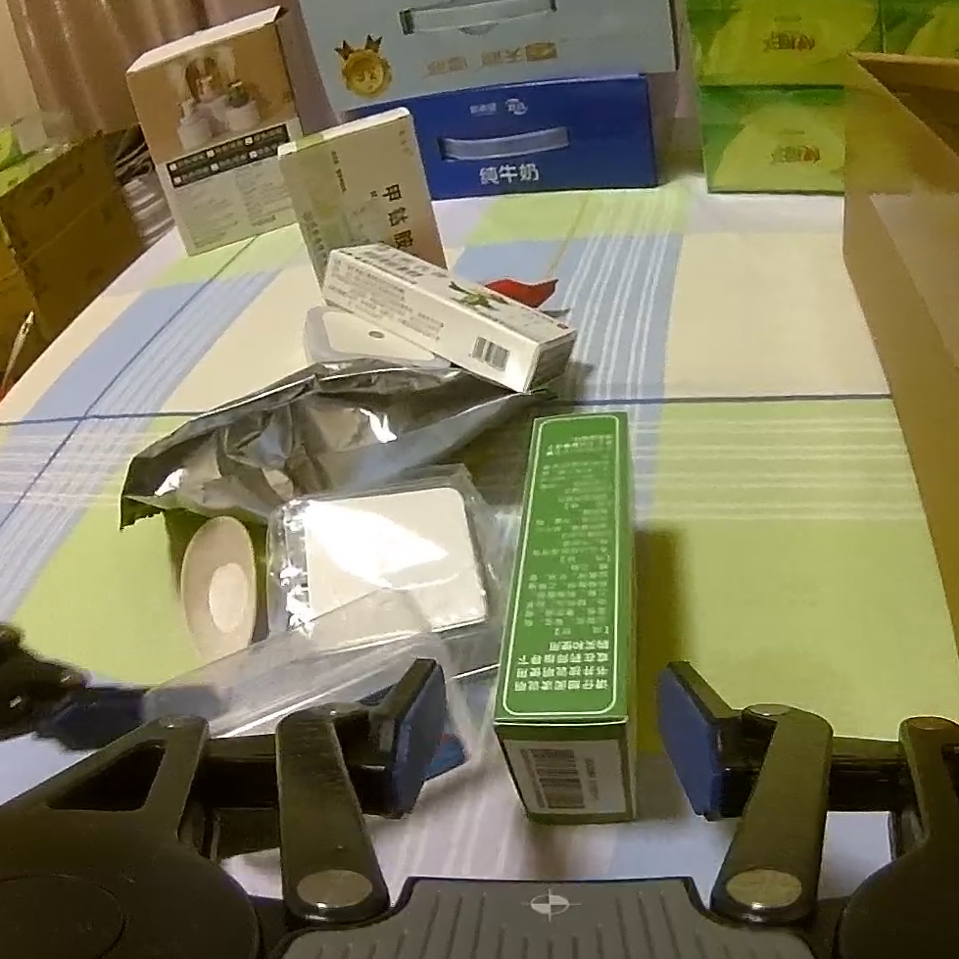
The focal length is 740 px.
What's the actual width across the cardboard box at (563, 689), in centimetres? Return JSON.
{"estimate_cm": 3.1}

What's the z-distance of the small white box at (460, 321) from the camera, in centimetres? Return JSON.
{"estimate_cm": 32.6}

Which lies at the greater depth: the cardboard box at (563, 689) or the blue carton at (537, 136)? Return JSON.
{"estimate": "blue carton"}

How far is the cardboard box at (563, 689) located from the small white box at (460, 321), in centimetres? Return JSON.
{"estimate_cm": 20.9}

